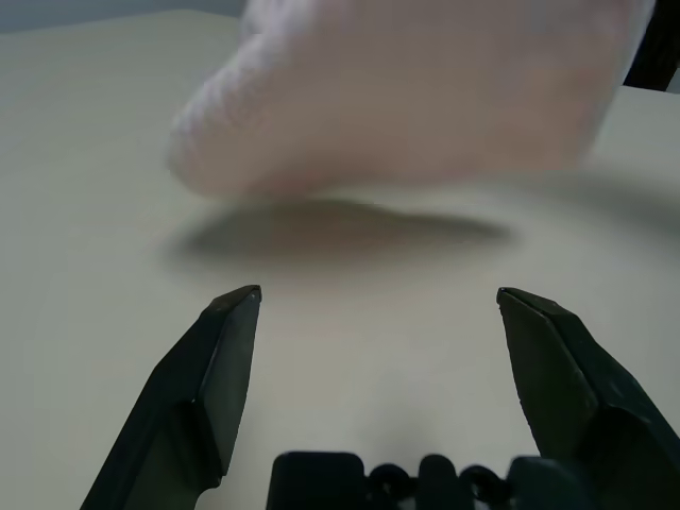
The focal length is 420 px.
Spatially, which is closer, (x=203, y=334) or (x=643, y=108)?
(x=203, y=334)

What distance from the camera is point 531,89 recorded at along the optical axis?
0.235m

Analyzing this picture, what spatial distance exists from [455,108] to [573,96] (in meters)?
0.068

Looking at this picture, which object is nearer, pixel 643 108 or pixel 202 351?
pixel 202 351

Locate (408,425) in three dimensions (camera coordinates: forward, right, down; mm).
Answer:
(194, 32, 77)

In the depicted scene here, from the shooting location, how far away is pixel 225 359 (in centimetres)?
9.0

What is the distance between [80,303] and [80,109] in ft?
1.196

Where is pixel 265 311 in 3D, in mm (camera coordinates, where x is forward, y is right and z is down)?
(252, -46, 31)

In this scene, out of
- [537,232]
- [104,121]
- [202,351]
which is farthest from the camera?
[104,121]

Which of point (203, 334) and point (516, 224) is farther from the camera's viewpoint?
point (516, 224)

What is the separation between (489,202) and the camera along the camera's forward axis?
1.205ft

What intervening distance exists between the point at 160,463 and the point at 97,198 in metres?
0.342

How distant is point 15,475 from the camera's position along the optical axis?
0.175m

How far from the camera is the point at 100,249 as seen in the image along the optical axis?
29.5 cm

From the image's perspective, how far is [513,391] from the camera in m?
0.217

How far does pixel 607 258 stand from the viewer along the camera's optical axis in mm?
311

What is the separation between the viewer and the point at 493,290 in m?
0.272

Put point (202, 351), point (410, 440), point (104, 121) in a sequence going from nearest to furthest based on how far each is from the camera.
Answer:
1. point (202, 351)
2. point (410, 440)
3. point (104, 121)

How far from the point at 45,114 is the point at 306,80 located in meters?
0.436

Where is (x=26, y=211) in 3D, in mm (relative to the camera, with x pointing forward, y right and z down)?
(328, -250, -38)

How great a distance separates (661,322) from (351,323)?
19.7 centimetres

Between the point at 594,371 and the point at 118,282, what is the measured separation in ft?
0.884

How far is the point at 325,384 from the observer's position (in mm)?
210
